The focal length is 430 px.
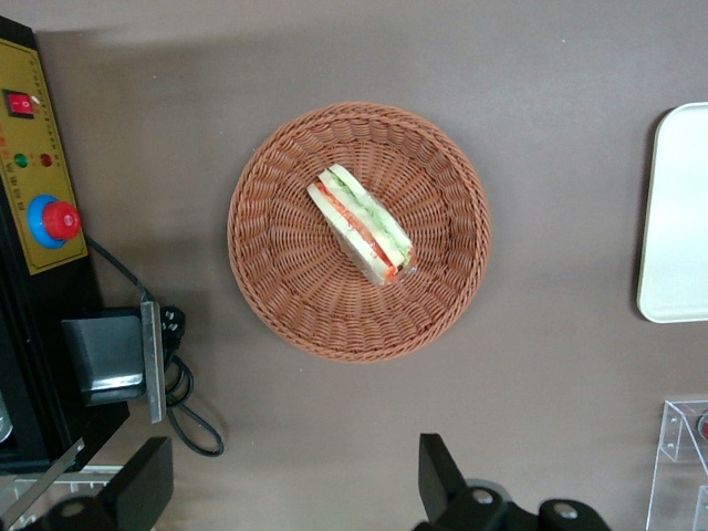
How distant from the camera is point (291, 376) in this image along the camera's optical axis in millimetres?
584

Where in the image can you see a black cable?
(183, 399)

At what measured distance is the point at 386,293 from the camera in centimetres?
53.7

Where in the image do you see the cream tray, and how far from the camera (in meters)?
[677, 221], 0.523 meters

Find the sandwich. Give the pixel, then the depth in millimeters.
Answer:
(362, 225), 433 millimeters

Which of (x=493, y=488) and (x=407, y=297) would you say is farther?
(x=493, y=488)

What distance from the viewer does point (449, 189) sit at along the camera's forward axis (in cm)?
49.0

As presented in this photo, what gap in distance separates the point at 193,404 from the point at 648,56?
712 millimetres

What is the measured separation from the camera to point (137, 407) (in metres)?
0.600

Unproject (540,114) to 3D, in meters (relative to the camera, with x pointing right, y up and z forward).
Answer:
(0.213, 0.182, 0.497)

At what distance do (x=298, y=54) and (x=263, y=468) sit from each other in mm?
554

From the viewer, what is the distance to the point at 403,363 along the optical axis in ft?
1.892

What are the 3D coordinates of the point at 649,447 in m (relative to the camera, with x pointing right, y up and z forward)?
(0.415, -0.250, 0.605)

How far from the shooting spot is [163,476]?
0.136m

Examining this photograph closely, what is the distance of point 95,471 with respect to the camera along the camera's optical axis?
0.623 m

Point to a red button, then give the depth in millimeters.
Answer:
(47, 159), 476 millimeters

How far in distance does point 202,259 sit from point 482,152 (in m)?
0.369

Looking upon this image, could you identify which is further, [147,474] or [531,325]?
[531,325]

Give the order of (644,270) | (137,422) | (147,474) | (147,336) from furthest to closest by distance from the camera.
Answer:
(137,422), (644,270), (147,336), (147,474)

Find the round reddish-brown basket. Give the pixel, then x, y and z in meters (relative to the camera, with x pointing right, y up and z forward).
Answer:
(289,267), at (-0.083, 0.005, 0.529)

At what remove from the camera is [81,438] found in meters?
0.488

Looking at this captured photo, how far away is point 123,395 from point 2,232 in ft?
0.732
